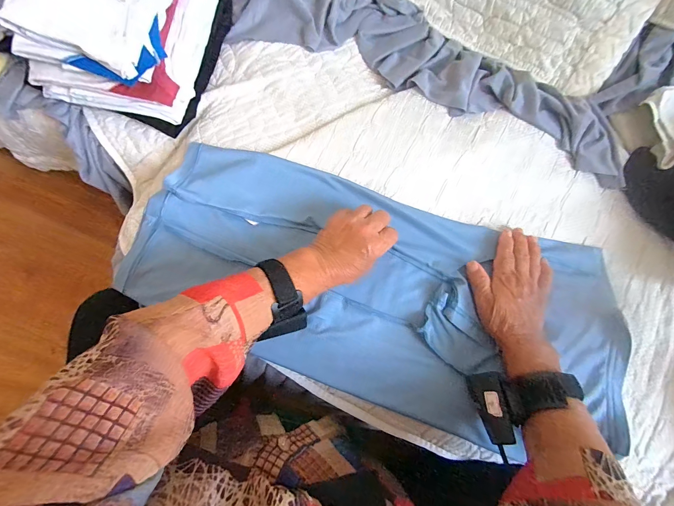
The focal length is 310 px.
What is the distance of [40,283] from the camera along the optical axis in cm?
107.9

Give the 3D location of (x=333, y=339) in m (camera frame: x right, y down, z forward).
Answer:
(-0.005, 0.109, 0.383)

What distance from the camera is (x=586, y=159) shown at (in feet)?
1.450

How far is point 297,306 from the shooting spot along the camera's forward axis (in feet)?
1.137

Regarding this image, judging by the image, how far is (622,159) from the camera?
0.441 meters

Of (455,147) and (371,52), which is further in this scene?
(371,52)

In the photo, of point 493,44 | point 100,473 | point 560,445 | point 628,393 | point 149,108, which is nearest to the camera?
point 100,473

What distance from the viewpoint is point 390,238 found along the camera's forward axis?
1.217ft

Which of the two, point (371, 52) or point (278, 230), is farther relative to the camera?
point (371, 52)

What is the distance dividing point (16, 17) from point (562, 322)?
771 mm

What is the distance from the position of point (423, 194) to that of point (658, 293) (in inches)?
13.19

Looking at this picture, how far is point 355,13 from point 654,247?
574 mm

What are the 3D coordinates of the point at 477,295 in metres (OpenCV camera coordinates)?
(0.172, 0.052, 0.374)

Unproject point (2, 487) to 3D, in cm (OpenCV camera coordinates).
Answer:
(-14.9, 10.4, 13.6)

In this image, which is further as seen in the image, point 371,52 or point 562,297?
point 371,52

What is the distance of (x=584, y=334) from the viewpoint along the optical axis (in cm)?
38.6

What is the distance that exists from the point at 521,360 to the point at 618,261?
0.750ft

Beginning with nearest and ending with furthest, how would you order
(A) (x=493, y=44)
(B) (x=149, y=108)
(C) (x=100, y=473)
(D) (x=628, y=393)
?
(C) (x=100, y=473), (D) (x=628, y=393), (B) (x=149, y=108), (A) (x=493, y=44)

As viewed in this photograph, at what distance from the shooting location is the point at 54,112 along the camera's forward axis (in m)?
0.474

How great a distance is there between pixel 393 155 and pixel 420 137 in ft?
0.157

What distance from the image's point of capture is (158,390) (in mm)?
210

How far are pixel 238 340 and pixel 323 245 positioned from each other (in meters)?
0.136

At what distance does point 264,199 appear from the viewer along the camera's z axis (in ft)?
1.368
